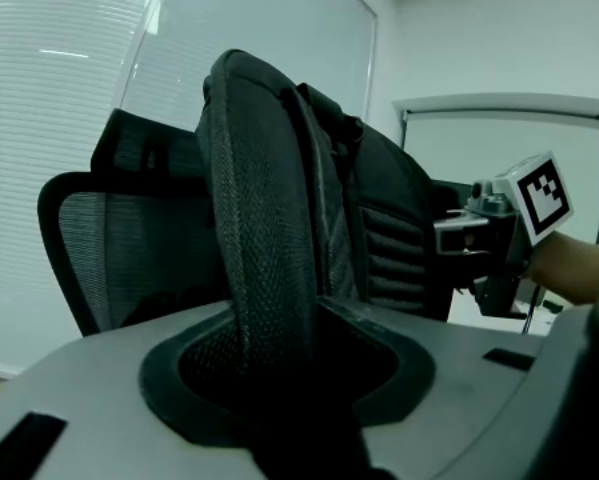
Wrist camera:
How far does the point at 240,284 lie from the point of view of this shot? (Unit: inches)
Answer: 3.2 in
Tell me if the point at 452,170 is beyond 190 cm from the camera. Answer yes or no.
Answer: No
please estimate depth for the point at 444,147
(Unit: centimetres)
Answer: 118.7 cm
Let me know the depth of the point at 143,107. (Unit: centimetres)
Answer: 45.4 cm
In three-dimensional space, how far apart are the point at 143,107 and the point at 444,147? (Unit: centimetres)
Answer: 174.8 cm
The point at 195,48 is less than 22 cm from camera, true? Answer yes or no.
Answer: No
